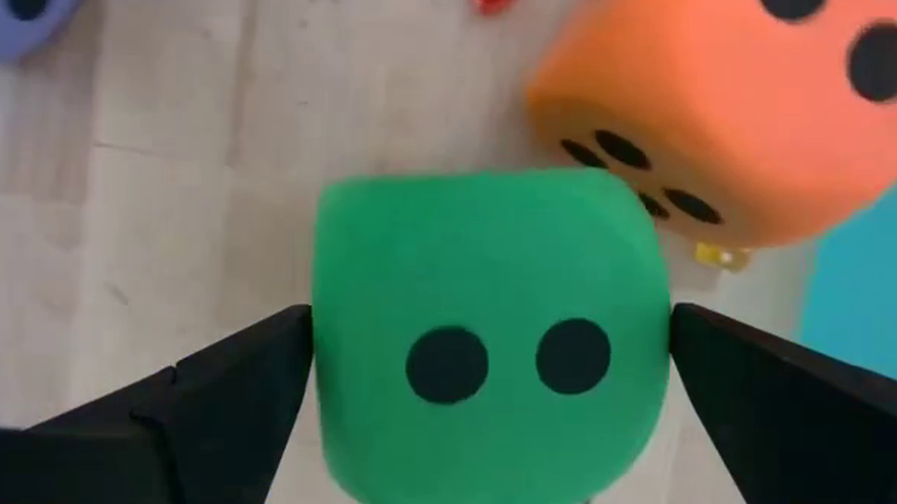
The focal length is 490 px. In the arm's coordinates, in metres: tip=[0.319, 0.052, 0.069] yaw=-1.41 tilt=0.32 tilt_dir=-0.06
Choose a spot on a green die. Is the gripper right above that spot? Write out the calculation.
Green die: pixel (485, 351)
Going straight down, the gripper lands at: (491, 327)
Offset right in the picture ≈ -0.004 m
Offset up in the picture ≈ 0.000 m
Picture right, in the arm's axes = (cos(yaw), sin(yaw)) = (cos(-1.41), sin(-1.41)) = (0.160, -0.987)
Picture up, in the arm's axes = (-sin(yaw), cos(yaw)) = (0.987, 0.160)
Move = offset right × picture right + offset up × picture up = -0.004 × (0.160, -0.987) + 0.000 × (0.987, 0.160) = (-0.001, 0.004) m
Target = tip + move = (0.319, 0.052) + (-0.001, 0.004) = (0.318, 0.056) m
Length of the move = √((-0.001)² + 0.004²) = 0.004 m
Lined up (within 0.02 m)? 0.004 < 0.02, so yes
